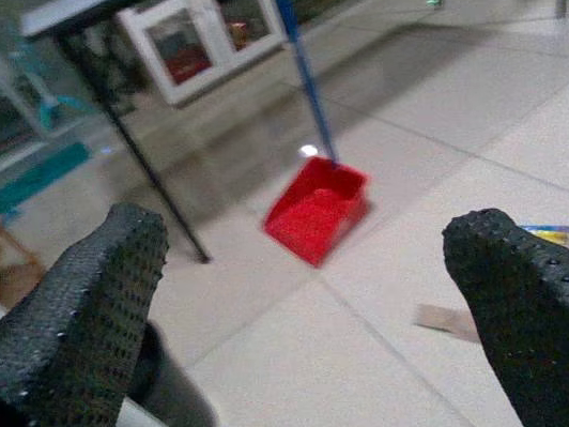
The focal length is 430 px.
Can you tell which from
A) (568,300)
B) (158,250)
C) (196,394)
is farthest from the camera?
(196,394)

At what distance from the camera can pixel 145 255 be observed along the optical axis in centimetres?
9.1

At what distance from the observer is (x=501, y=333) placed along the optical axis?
0.281 feet

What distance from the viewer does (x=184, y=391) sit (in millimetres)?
774

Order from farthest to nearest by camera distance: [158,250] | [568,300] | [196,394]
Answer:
[196,394]
[158,250]
[568,300]

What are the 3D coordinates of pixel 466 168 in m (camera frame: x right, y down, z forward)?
(0.487, -0.121, 1.155)

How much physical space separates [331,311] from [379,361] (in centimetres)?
15.9

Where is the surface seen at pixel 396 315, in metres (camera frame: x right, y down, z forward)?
(0.233, 0.212, 0.918)

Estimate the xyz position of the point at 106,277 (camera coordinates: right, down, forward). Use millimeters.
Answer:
(-30, 11, 72)

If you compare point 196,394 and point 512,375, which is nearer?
point 512,375

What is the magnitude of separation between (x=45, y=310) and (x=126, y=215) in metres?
0.033

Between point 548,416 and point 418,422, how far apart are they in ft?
2.553

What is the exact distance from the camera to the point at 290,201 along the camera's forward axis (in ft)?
4.094

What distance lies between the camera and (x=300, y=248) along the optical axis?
3.710ft

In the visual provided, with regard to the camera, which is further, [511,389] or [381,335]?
[381,335]

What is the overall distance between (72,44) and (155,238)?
908 millimetres

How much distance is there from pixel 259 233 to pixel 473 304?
3.817 ft

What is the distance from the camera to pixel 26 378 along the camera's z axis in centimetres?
5.5

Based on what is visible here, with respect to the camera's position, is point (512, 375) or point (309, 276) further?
point (309, 276)

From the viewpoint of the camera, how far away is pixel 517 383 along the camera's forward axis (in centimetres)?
8.2

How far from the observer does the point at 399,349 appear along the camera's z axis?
0.862 metres

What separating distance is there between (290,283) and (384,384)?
13.31 inches

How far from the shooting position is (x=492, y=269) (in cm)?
8.6
